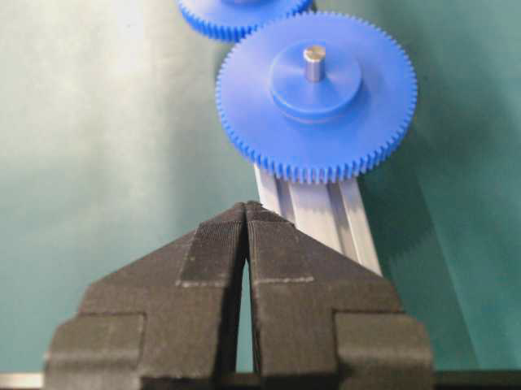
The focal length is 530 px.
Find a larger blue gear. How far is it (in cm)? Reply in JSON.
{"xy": [324, 132], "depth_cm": 30.2}
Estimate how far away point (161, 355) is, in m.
0.078
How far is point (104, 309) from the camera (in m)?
0.086
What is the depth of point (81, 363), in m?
0.077
